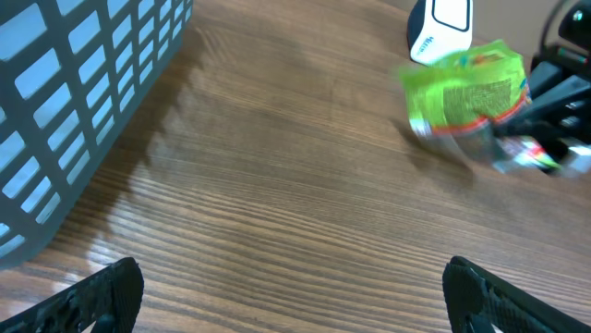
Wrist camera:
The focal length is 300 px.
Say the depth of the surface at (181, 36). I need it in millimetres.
348 mm
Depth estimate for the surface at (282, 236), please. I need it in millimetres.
286 mm
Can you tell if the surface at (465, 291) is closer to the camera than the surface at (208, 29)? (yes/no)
Yes
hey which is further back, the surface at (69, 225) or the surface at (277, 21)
The surface at (277, 21)
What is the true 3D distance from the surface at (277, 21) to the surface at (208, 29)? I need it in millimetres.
114 mm
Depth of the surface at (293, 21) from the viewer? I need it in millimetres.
480 mm
